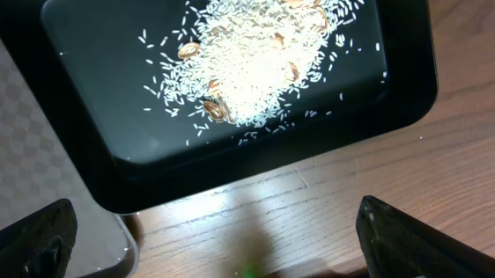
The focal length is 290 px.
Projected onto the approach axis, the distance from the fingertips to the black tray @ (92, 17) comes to 6.4in.
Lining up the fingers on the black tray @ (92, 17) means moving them 3.7in to the left and 2.0in up.
